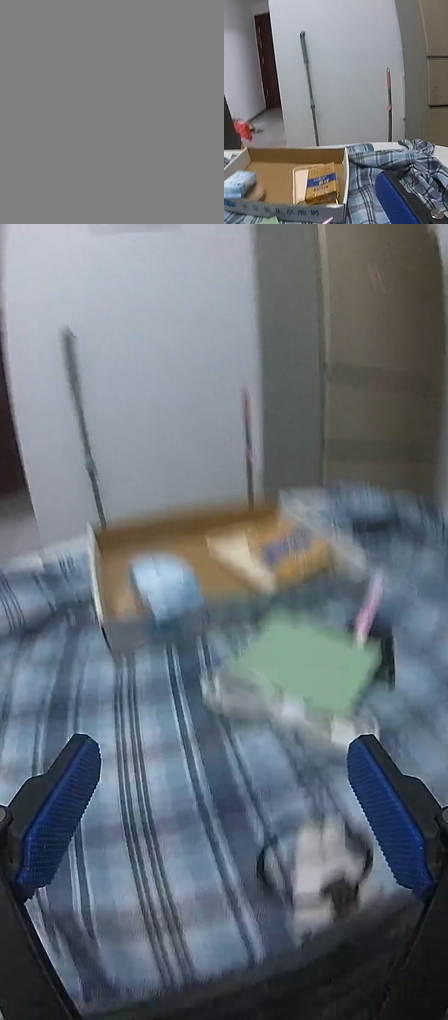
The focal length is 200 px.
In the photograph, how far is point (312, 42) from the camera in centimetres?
138.4

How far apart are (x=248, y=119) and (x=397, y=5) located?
10.230 ft

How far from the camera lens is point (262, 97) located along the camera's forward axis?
407.9 cm

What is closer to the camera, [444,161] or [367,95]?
[444,161]

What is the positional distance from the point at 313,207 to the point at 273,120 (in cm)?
337.5

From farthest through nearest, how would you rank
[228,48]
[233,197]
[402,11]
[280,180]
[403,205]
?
[228,48] > [402,11] > [280,180] > [233,197] > [403,205]

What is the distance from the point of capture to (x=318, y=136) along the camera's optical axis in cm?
155.2

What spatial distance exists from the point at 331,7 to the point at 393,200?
146.3 centimetres

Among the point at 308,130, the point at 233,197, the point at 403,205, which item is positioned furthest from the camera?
the point at 308,130

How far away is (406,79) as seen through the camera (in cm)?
136.8

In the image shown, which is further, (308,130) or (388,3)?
(308,130)

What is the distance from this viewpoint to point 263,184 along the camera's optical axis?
1.199 feet

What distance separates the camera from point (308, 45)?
139.1 centimetres

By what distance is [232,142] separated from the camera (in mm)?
1149

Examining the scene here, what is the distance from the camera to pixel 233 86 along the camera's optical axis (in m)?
2.950

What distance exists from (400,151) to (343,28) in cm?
117.9

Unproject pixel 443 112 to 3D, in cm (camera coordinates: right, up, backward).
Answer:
(59.4, -0.1, -97.3)

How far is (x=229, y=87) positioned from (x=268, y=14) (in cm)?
195.9

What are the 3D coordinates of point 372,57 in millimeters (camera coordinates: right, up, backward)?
(275, 391, -1395)

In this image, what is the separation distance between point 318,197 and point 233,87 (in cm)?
316.2

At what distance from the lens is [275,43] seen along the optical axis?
4.559 ft

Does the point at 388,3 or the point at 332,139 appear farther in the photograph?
the point at 332,139

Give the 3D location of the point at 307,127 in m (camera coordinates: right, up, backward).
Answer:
(-0.224, -0.119, -1.541)
